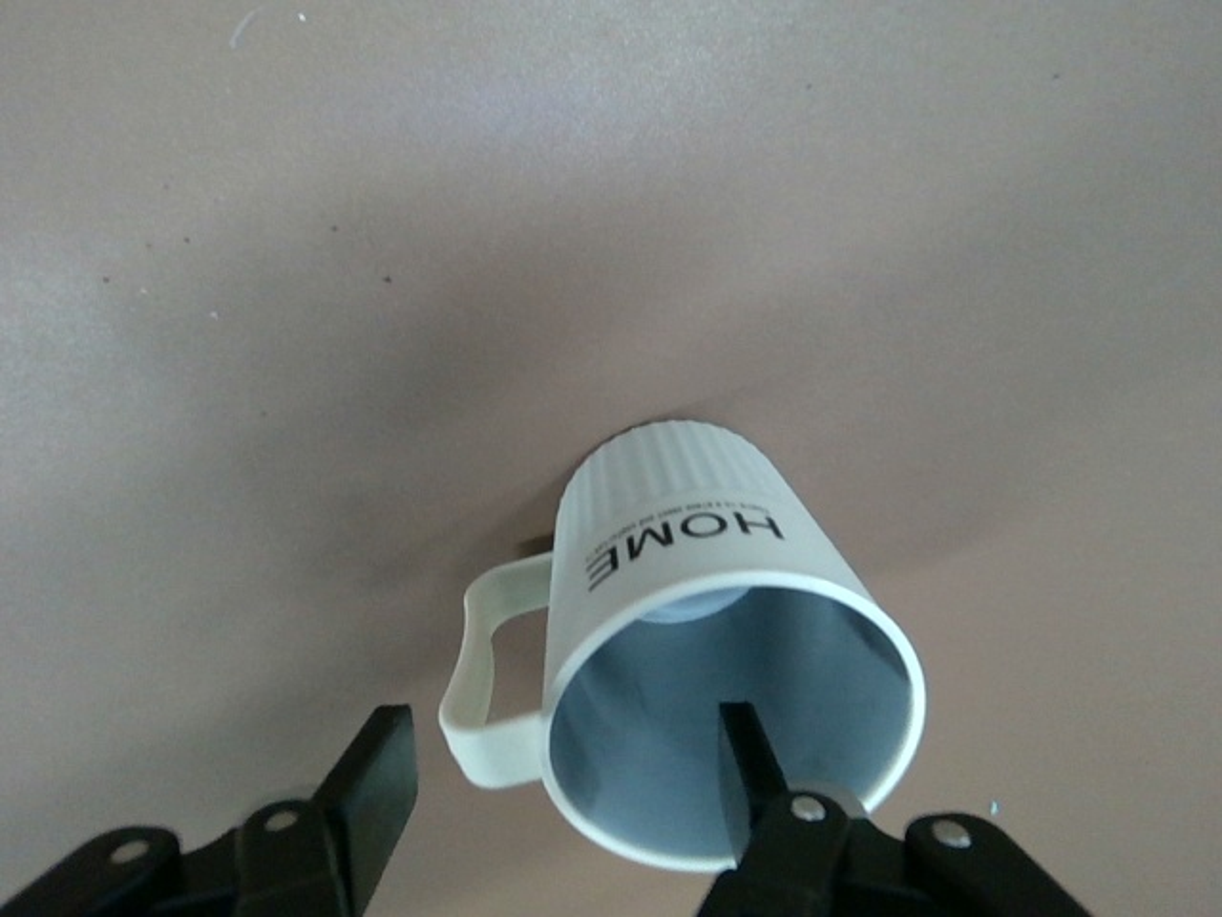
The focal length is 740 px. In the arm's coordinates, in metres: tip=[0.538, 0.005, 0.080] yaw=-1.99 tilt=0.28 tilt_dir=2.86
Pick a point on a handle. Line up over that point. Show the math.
Handle: at (487, 669)
Spot straight below the gripper: (567, 730)
Offset right in the picture ~ -0.023 m
Offset up in the picture ~ -0.017 m, after correcting for the viewing angle (in raw pixels, the point is above the landing spot)
Picture right, in the arm's axes = (cos(yaw), sin(yaw)) = (cos(-1.99), sin(-1.99)) = (-0.407, -0.913)
Picture up, in the arm's axes = (-sin(yaw), cos(yaw)) = (0.913, -0.407)
Move = offset right * picture right + offset up * picture up = -0.023 * (-0.407, -0.913) + (-0.017) * (0.913, -0.407) = (-0.006, 0.028) m
Goal = tip + move = (0.538, 0.005) + (-0.006, 0.028) = (0.532, 0.033) m
Distance to move = sqrt((-0.006)**2 + 0.028**2) = 0.029 m
Lined up to begin with (within 0.02 m)? 0.029 >= 0.02, so no
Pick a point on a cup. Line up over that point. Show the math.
Cup: at (716, 652)
Spot straight below the gripper: (567, 730)
Offset right in the picture ~ 0.045 m
Offset up in the picture ~ -0.026 m, after correcting for the viewing angle (in raw pixels, the point is above the landing spot)
Picture right, in the arm's axes = (cos(yaw), sin(yaw)) = (cos(-1.99), sin(-1.99)) = (-0.407, -0.913)
Picture up, in the arm's axes = (-sin(yaw), cos(yaw)) = (0.913, -0.407)
Move = offset right * picture right + offset up * picture up = 0.045 * (-0.407, -0.913) + (-0.026) * (0.913, -0.407) = (-0.042, -0.031) m
Goal = tip + move = (0.538, 0.005) + (-0.042, -0.031) = (0.496, -0.026) m
Distance to move = sqrt((-0.042)**2 + (-0.031)**2) = 0.052 m
Lined up to begin with (within 0.02 m)? 0.052 >= 0.02, so no
